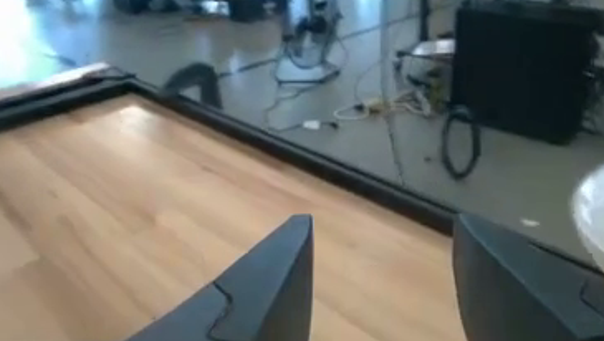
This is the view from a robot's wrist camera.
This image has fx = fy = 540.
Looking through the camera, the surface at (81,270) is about 45.6 cm away.
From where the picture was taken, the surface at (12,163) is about 63.9 cm away.
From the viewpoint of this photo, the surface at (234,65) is 369.4 cm away.
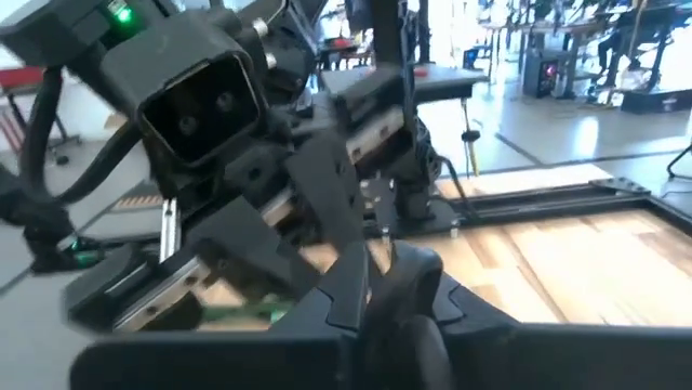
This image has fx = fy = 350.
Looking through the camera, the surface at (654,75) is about 370.0 cm away.
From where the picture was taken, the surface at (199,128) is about 13.6 cm away.
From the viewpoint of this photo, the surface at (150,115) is 12.0 cm away.
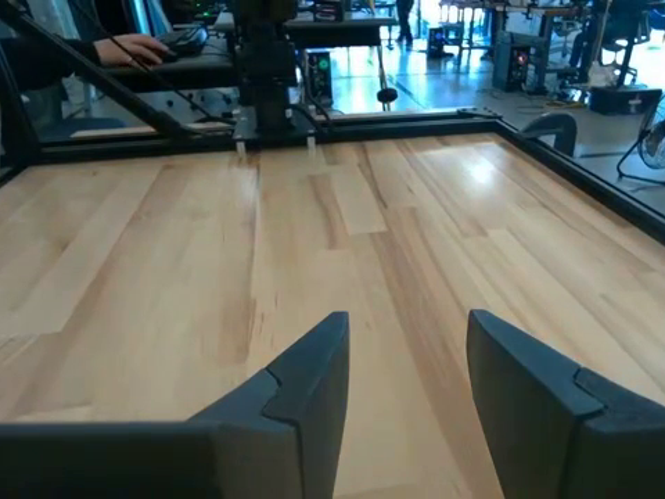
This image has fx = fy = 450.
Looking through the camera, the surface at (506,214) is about 47.6 cm away.
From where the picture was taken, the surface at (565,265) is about 38.3 cm away.
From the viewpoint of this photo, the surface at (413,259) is 40.8 cm away.
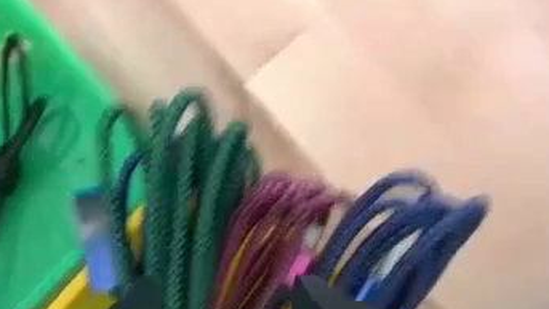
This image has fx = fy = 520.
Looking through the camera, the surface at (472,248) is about 20.9 cm away.
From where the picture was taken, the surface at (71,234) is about 22.2 cm away.
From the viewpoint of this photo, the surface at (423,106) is 21.8 cm away.
